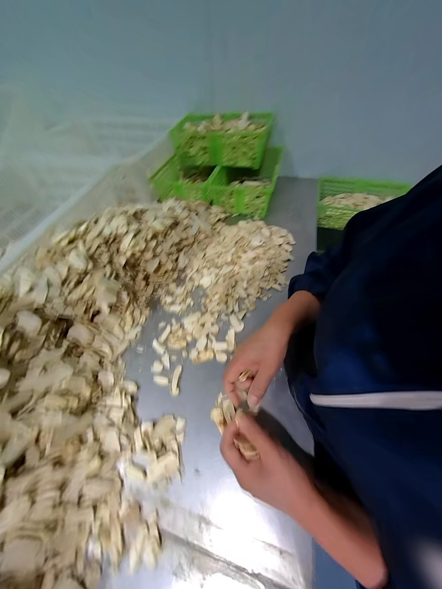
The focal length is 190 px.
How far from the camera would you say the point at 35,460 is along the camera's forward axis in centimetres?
28.8

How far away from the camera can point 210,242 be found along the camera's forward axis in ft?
2.04

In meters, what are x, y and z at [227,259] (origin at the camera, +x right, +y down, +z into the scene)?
(0.020, -0.099, 0.552)

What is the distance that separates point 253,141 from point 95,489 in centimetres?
92.5

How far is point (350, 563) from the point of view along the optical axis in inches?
8.16

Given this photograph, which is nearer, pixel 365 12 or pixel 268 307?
pixel 268 307

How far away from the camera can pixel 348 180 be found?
0.85 metres

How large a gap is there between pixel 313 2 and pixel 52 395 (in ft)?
3.46

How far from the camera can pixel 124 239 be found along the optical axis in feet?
1.44

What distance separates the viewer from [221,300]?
1.610ft

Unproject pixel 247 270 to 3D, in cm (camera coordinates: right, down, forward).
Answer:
(7.1, -6.5, 52.3)

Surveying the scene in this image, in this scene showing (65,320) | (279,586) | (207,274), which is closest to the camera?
(279,586)

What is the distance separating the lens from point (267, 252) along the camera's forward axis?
561 mm

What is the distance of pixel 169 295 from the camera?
0.52 meters

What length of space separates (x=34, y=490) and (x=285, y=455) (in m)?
0.34

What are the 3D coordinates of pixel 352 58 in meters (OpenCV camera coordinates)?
(0.441, -0.792, 0.652)

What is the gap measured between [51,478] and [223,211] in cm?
74.7

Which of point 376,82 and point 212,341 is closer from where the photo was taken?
point 212,341

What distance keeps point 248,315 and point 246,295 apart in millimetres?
56

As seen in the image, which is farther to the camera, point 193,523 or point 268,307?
point 268,307

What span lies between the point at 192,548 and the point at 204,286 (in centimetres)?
45.6

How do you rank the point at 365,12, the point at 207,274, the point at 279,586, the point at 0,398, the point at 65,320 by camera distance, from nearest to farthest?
the point at 279,586, the point at 0,398, the point at 65,320, the point at 207,274, the point at 365,12

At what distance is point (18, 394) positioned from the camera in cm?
31.1
